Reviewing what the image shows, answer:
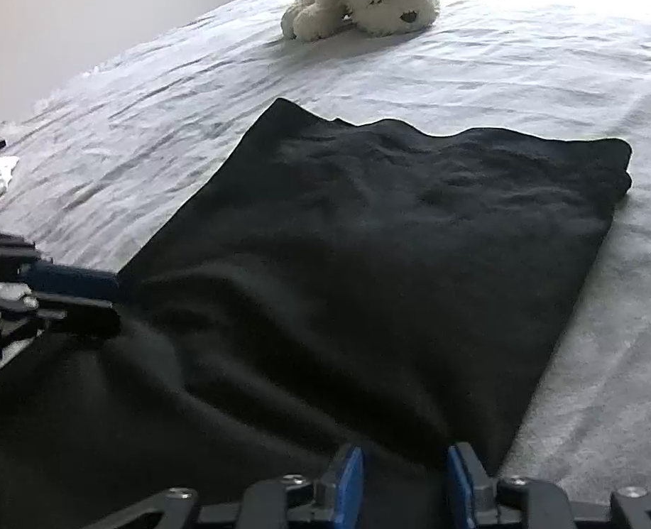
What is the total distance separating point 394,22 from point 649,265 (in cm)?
54.9

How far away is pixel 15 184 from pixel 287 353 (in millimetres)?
582

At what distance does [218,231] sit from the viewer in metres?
0.297

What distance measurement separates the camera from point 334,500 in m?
0.096

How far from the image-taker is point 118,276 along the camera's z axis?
299mm

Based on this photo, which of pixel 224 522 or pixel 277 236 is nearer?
pixel 224 522

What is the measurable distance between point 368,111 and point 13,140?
800mm

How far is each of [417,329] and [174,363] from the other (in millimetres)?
102

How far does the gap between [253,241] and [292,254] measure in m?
0.034

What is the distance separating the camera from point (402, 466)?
0.150m

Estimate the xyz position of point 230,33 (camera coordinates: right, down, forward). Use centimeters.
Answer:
(-20.6, -47.4, 99.7)

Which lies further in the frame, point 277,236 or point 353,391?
point 277,236

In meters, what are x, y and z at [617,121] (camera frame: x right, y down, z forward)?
(0.195, -0.105, 0.312)

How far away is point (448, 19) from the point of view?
66.0 cm

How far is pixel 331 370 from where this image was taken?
18.7 centimetres

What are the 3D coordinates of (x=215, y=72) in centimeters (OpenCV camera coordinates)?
(-16.1, -27.3, 70.1)

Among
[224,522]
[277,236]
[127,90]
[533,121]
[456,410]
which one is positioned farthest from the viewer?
[127,90]

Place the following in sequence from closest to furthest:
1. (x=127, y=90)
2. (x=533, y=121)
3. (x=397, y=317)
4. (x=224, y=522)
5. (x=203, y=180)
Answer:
(x=224, y=522), (x=397, y=317), (x=533, y=121), (x=203, y=180), (x=127, y=90)

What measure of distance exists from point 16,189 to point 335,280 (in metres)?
0.548

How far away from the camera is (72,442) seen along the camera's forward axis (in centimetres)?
19.8

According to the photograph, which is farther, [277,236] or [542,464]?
[277,236]

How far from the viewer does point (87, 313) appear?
24.8 cm

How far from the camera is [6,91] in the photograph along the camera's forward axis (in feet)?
5.186
